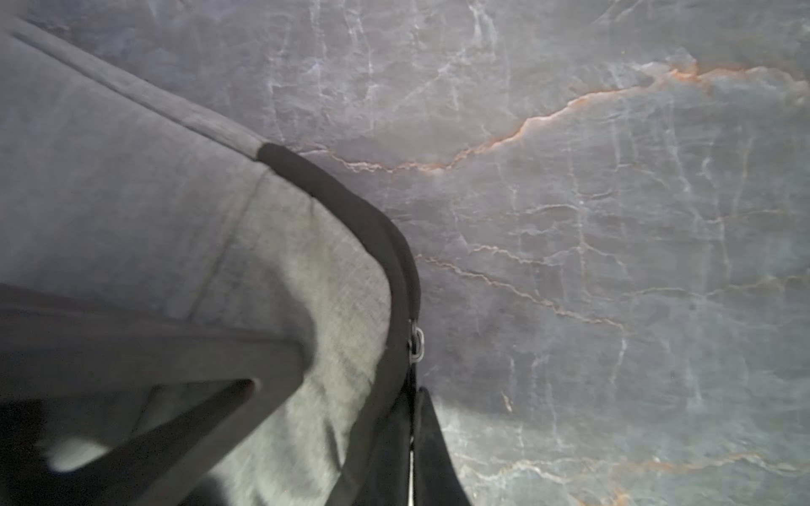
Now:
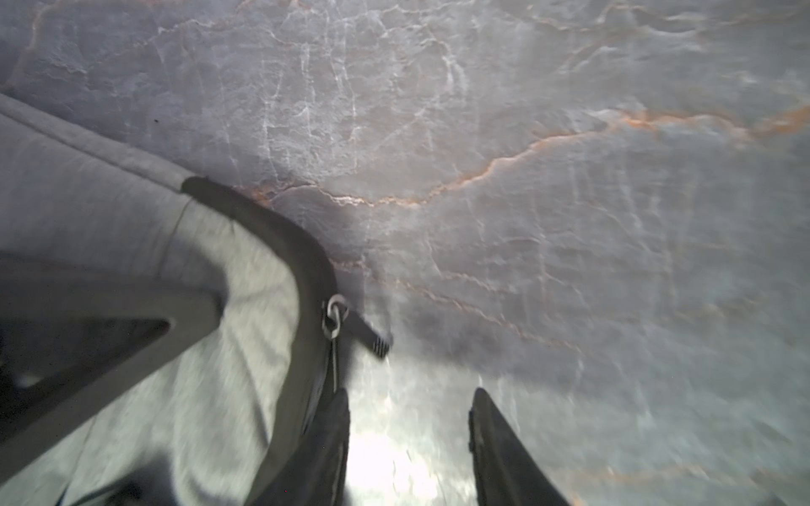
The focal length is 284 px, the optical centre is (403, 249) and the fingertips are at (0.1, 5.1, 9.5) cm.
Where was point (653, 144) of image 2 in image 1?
[703, 100]
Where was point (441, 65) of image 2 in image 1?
[467, 15]
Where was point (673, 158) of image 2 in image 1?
[726, 115]
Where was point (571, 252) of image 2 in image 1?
[613, 220]
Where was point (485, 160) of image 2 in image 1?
[517, 120]
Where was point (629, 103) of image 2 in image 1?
[678, 56]
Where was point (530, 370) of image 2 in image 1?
[567, 350]
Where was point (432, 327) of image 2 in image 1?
[458, 305]
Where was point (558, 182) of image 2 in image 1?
[599, 143]
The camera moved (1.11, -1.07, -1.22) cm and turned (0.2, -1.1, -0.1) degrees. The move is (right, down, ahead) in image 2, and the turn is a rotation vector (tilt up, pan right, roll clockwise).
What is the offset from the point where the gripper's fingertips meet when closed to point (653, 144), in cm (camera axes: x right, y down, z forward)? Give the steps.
In image 1: (703, 100)
Lens distortion: small
Without the rotation = (703, 100) rotated by (-0.2, 1.1, 0.1) degrees = (714, 99)
Parallax in x = 714 - 653 = 61 px
Pixels from centre = 714 - 403 = 311 px
Depth = (focal length × move right - pixels from centre × move ahead) / parallax = (284 × 1.11 - 311 × (-1.22)) / 61 = (315.24 - (-379.42)) / 61 = 694.66 / 61 = 11.4 cm
Right of the camera ≈ 10.1 cm
Down from the camera ≈ -3.9 cm
From the fingertips = (right, down, depth) - fingertips = (10.1, -3.9, 11.4) - (0.1, 5.1, 9.5) = (10.0, -9.0, 1.9) cm
Would the fingertips close on that exact spot? no
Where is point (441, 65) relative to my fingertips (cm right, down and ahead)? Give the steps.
In image 1: (467, 15)
Lens distortion: small
Without the rotation = (467, 15) rotated by (-0.2, 1.1, 0.1) degrees = (473, 16)
Parallax in y = 16 - 65 = -49 px
Pixels from centre = 16 - 249 = -233 px
Depth = (focal length × move down - pixels from centre × move ahead) / parallax = (284 × (-1.07) - (-233) × (-1.22)) / (-49) = (-303.88 - 284.26) / (-49) = -588.14 / (-49) = 12.0 cm
Right of the camera ≈ 1.6 cm
Down from the camera ≈ -7.3 cm
From the fingertips = (right, down, depth) - fingertips = (1.6, -7.3, 12.0) - (0.1, 5.1, 9.5) = (1.5, -12.4, 2.5) cm
Would the fingertips close on that exact spot? no
